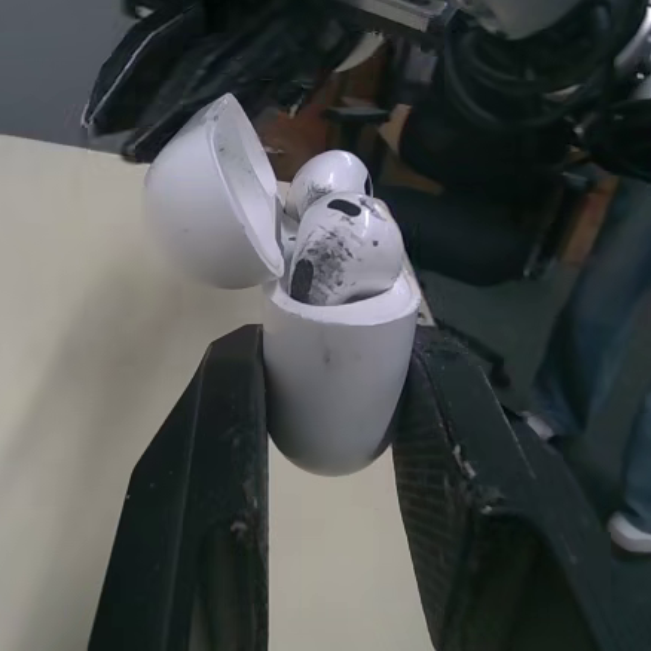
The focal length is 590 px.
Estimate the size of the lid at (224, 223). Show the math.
True span ≈ 2.5 cm
Edges: (181, 130), (254, 286)
Span in pixels = √((254 − 181)² + (286 − 130)²) = 172 px
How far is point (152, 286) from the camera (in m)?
0.338
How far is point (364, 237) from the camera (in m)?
0.073
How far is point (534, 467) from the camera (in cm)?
6.3
